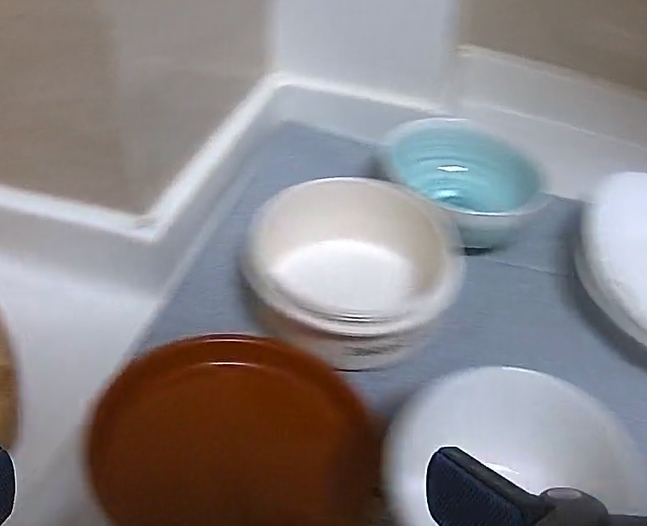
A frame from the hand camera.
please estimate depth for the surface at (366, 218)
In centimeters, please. Around 40.7 cm.
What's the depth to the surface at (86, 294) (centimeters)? Around 38.2 cm.
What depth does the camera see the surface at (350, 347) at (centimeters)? I'd estimate 35.8 cm.
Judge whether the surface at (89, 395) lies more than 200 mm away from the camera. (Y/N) Y
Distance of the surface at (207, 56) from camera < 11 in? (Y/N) N
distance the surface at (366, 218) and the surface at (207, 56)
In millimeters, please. I get 147 mm.
